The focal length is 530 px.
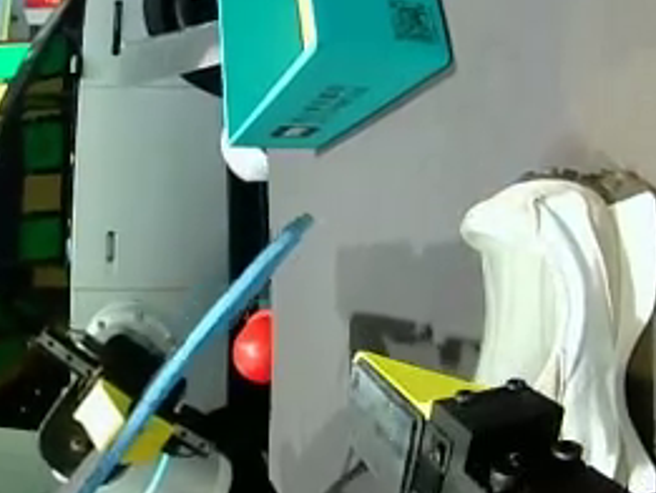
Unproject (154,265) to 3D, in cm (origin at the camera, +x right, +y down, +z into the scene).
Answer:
(-83.1, 9.8, 248.1)

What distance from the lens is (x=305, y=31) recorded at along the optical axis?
2.596ft

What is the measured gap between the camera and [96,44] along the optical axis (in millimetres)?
2408

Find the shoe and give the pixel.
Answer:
[569, 270]

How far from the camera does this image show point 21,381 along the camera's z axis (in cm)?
242.2

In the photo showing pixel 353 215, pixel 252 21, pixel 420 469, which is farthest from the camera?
pixel 252 21

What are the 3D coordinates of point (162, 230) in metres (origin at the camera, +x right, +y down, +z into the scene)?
(-0.803, -0.076, 2.501)

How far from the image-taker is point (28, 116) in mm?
2339

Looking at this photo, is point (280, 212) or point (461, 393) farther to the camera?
point (280, 212)

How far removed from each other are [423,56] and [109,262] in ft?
7.385

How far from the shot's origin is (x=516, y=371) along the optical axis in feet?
0.941

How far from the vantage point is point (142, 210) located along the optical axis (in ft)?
8.082

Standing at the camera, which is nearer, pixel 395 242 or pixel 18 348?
pixel 395 242

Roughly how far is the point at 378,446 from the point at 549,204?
207 mm

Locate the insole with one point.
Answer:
[222,313]

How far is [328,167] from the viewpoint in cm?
77.1

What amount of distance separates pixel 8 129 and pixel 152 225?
0.899 meters

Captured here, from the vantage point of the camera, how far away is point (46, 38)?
7.692 feet

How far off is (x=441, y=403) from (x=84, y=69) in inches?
108.63
